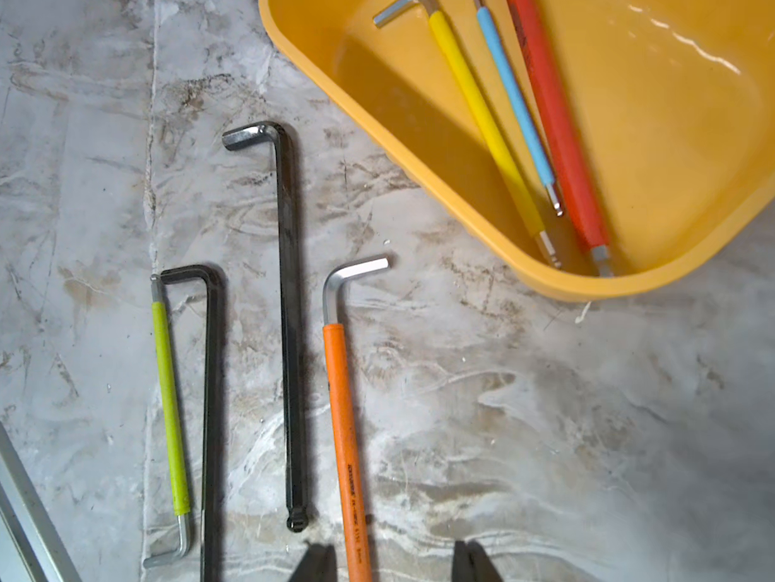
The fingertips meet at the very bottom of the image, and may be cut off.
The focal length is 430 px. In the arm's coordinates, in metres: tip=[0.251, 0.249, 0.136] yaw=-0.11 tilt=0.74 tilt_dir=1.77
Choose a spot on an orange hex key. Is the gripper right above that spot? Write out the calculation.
Orange hex key: at (348, 437)
Where the gripper would land: (465, 493)
Error right in the image ≈ -0.058 m
Error up in the image ≈ 0.024 m
Image right, in the arm's axes = (cos(yaw), sin(yaw)) = (cos(-0.11), sin(-0.11)) = (0.994, -0.110)
Image up, in the arm's axes = (-sin(yaw), cos(yaw)) = (0.110, 0.994)
Move = error right × image right + error up × image up = -0.058 × (0.994, -0.110) + 0.024 × (0.110, 0.994) = (-0.055, 0.030) m
Target = tip + move = (0.251, 0.249) + (-0.055, 0.030) = (0.196, 0.279) m
Distance to move = √((-0.055)² + 0.030²) = 0.063 m
Lined up (within 0.02 m)? 0.063 ≥ 0.02, so no
